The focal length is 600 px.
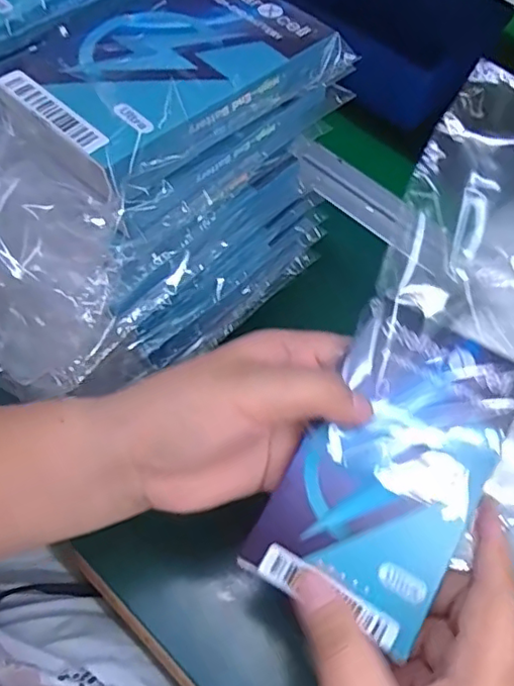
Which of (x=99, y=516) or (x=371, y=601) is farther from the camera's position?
(x=99, y=516)

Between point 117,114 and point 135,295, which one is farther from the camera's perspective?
point 135,295

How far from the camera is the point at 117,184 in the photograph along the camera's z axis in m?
0.230

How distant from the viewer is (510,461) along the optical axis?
34.6 cm

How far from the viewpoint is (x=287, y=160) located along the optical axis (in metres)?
0.318

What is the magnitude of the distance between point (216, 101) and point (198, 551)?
0.940 feet

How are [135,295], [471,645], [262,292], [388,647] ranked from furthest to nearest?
[262,292], [135,295], [388,647], [471,645]

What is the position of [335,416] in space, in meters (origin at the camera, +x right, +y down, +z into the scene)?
(0.033, 0.030, 0.246)

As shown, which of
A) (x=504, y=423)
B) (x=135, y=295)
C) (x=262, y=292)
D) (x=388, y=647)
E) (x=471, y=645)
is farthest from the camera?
(x=262, y=292)

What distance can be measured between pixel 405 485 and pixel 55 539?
0.159 metres

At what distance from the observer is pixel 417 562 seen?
240mm

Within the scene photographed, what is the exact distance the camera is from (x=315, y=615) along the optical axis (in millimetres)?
220

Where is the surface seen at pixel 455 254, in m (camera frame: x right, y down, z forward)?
(0.091, -0.041, 0.270)

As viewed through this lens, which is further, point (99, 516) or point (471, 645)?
point (99, 516)

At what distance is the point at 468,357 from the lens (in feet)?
0.865

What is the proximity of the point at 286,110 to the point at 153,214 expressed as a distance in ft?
0.268

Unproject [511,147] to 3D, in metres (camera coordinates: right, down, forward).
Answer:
(0.117, -0.090, 0.269)

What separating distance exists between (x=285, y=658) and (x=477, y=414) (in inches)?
8.96

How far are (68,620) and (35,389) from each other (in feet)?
0.616

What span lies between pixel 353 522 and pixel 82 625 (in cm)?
22.5

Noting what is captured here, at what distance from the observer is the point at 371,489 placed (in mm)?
251

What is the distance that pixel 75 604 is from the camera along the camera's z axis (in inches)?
15.83

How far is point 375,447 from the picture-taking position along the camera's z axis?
0.843 ft
